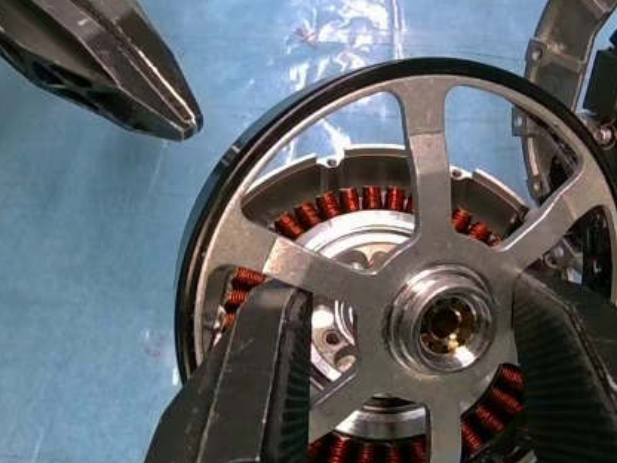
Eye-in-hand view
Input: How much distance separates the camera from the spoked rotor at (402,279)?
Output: 9.0 centimeters
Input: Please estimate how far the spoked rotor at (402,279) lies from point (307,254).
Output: 1.5 centimeters
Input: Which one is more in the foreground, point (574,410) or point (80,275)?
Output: point (574,410)
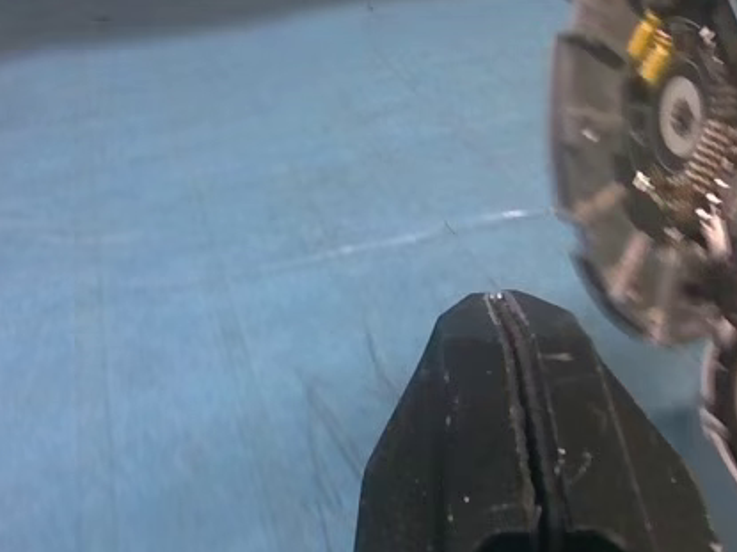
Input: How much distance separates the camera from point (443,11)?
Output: 43.9 centimeters
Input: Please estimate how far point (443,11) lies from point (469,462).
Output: 42.2 centimeters
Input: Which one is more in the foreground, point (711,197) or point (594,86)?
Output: point (594,86)
